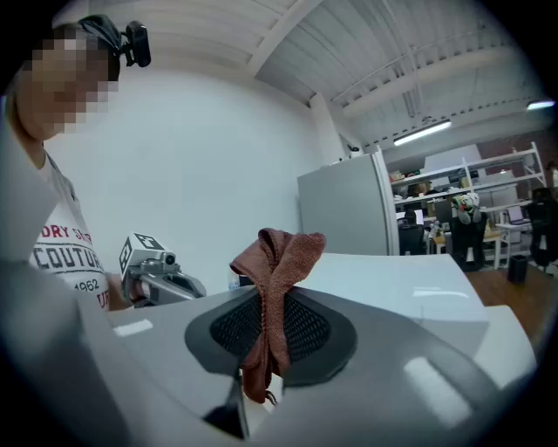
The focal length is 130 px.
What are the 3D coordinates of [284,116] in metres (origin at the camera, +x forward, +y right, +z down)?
(1.148, 0.074, -1.072)

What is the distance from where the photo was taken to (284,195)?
0.991m

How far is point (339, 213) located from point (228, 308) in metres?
0.773

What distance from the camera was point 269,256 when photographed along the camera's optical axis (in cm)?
10.5

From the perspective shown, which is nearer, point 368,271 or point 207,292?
point 368,271

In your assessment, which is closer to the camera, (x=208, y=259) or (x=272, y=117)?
(x=208, y=259)

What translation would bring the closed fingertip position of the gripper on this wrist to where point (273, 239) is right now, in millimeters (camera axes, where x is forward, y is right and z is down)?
(4, 3, -37)

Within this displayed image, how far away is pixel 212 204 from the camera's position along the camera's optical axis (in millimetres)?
690

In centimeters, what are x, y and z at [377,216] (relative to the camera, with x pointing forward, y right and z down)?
(58.5, 51.9, -2.0)

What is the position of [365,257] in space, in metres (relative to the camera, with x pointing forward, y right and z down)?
(0.387, 0.297, 0.123)

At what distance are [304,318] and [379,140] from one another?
12.547 ft

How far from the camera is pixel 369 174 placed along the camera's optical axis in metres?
0.606

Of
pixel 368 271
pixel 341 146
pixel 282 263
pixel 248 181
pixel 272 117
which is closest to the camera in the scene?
pixel 282 263

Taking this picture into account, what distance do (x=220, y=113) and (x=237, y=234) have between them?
2.934 ft

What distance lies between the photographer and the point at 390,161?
2402mm

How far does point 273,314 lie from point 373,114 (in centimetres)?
302.4

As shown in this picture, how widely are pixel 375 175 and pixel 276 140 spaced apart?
0.825 meters

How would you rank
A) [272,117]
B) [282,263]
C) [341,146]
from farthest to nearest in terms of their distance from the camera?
[341,146] > [272,117] > [282,263]

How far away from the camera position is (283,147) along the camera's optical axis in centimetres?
106.5

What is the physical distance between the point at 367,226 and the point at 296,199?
22.89 inches

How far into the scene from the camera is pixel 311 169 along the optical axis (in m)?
1.237

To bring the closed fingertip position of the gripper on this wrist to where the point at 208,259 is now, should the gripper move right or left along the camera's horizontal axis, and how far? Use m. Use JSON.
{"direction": "left", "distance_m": 0.359}

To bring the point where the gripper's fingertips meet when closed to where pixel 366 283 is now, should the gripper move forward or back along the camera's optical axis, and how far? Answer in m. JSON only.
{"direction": "forward", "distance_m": 0.113}

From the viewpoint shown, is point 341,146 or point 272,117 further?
point 341,146

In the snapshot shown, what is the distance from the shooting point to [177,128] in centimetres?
59.7

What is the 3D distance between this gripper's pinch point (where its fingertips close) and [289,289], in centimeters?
2.1

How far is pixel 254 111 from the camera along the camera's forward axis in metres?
0.939
